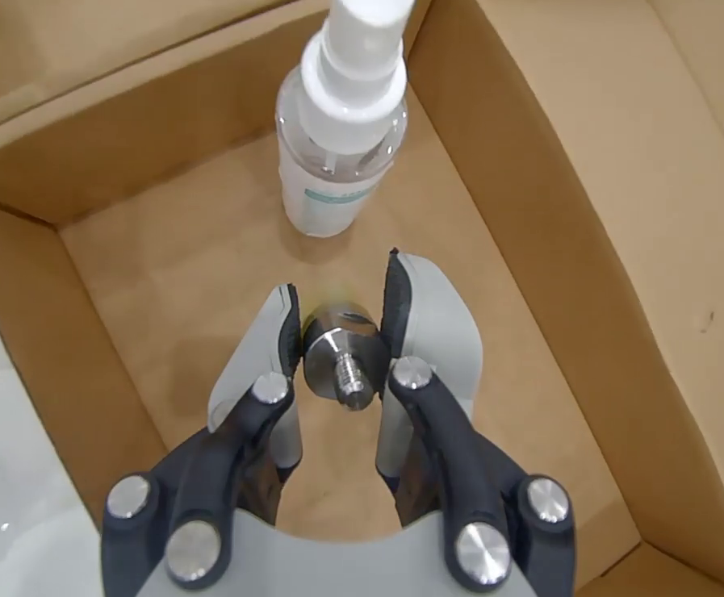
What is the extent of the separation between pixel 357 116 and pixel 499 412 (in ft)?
0.59

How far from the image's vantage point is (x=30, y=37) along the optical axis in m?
0.18

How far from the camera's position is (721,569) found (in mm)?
178

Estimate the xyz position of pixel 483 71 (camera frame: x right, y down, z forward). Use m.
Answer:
(0.054, -0.102, 0.169)

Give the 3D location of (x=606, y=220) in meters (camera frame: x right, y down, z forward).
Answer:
(0.102, -0.032, 0.159)

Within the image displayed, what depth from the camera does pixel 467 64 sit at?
0.571 feet

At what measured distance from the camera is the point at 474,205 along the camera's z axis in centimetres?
21.9

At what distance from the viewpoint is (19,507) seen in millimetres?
179

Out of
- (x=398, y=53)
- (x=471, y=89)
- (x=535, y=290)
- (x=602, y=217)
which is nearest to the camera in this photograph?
(x=398, y=53)

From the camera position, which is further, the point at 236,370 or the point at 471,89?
the point at 471,89

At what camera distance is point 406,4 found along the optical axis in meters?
0.07

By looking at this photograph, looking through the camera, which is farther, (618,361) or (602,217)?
(618,361)

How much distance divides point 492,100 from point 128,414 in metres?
0.22

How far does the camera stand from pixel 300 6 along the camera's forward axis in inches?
5.59

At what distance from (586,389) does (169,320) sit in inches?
8.84

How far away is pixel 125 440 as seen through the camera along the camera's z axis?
15.9 centimetres

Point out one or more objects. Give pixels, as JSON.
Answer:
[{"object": "clear spray bottle", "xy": [341, 140]}]

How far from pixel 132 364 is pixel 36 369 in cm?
5.8
